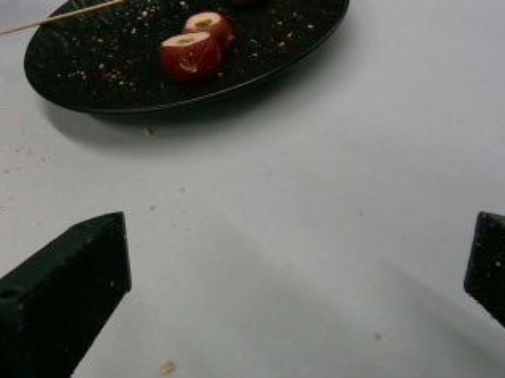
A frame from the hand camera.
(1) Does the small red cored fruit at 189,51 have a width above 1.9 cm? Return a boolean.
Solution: true
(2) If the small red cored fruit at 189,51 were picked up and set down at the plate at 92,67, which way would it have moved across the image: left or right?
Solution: left
